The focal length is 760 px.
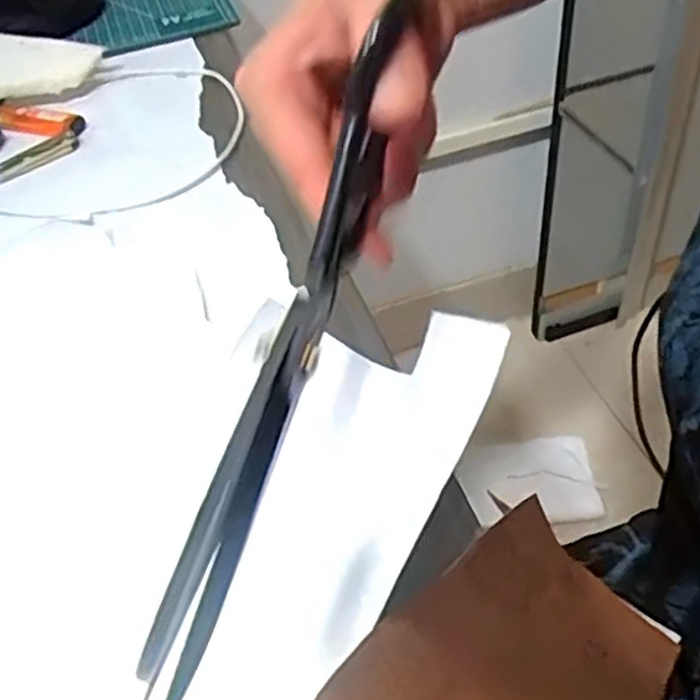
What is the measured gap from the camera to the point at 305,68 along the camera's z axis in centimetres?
27.9

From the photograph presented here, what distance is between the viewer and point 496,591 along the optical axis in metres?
0.302

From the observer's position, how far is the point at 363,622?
26.7cm

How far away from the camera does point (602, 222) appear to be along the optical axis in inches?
46.78

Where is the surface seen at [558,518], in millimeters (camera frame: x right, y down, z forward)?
(305, 248, 1107)

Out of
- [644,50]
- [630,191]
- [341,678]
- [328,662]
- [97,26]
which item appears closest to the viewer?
[341,678]

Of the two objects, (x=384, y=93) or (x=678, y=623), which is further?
(x=678, y=623)

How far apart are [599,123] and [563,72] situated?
4.01 inches

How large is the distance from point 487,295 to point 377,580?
113.3 cm

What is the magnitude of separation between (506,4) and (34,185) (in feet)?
1.138

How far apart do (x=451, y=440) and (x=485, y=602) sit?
64mm

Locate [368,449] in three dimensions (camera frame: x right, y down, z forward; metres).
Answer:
(0.008, 0.041, 0.311)

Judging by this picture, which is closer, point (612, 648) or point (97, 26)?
point (612, 648)

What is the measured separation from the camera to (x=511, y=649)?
26.0 centimetres

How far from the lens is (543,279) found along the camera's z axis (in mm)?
1245

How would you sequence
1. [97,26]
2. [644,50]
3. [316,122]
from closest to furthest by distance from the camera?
[316,122] < [97,26] < [644,50]

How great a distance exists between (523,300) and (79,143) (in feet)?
3.215

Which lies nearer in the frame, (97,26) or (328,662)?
(328,662)

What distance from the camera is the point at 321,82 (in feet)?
0.937

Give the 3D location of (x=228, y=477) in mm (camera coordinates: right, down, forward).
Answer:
(-32, 34, 196)

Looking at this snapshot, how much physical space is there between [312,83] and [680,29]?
94.7 cm

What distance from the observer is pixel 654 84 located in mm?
1084

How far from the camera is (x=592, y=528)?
1.091 meters
